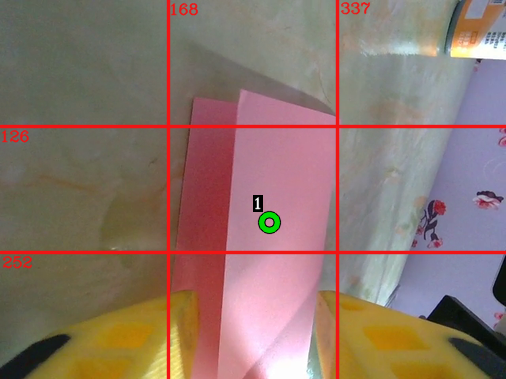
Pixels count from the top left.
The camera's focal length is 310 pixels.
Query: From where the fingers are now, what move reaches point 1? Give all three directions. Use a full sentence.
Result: My fingers reach point 1 once I move 4 millimeters right, 15 millimeters up and 13 millimeters forward.
